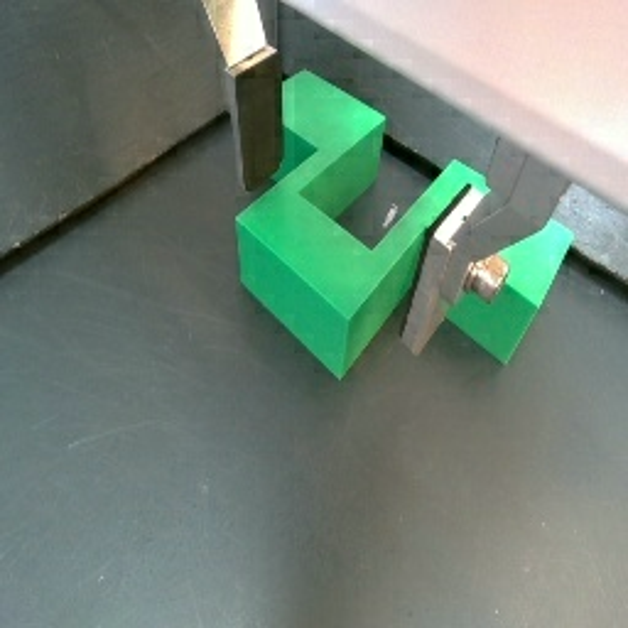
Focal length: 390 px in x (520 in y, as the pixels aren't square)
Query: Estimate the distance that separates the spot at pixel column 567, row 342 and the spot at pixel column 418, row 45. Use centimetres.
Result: 15.3
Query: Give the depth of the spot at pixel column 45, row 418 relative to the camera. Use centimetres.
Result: 14.6
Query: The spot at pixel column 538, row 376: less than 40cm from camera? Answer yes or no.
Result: Yes.
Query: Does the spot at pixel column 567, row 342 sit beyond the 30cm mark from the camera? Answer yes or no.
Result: No.
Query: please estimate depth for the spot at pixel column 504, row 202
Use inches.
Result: 3.7
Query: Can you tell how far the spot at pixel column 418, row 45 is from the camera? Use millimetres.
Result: 71
